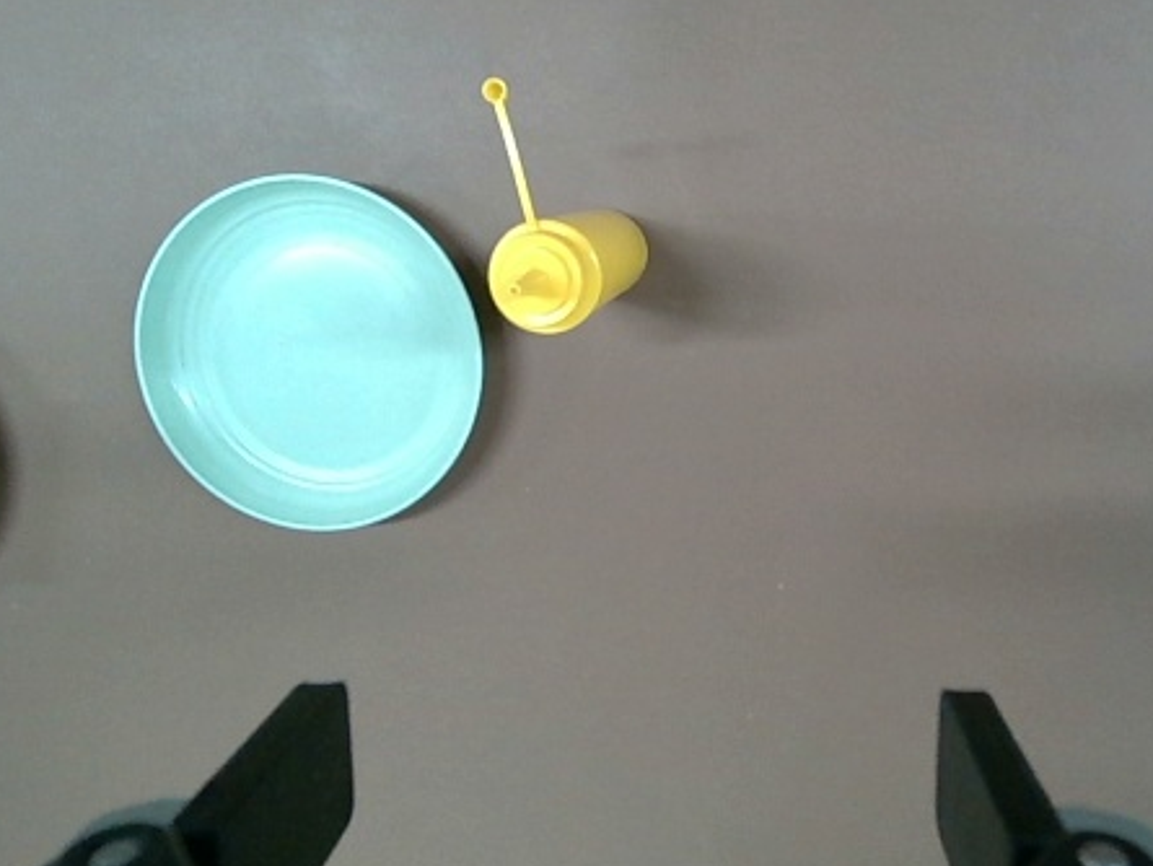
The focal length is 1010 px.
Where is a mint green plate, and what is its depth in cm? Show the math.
Location: (307, 322)
Edges: (227, 190), (389, 514)
Size in pixels = √((389 - 227)² + (514 - 190)²) = 362 px
Physical size ≈ 19.8 cm
Distance from the camera = focal length × physical size / size in pixels = 1010 × 19.8 / 362 = 55.2 cm
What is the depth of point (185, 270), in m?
0.557
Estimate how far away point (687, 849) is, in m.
0.607
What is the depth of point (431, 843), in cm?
62.1
